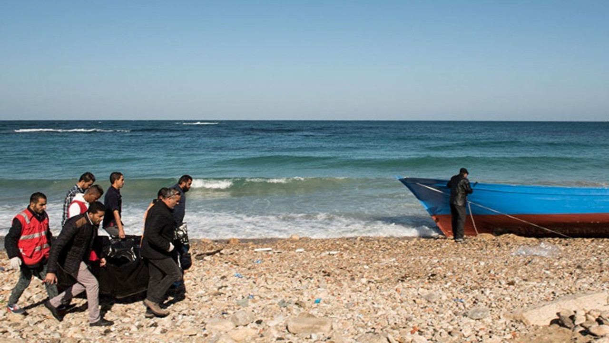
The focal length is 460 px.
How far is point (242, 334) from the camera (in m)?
5.18
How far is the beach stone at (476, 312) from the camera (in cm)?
556.6
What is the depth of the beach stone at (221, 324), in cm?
538.7
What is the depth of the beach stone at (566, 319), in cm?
526.2
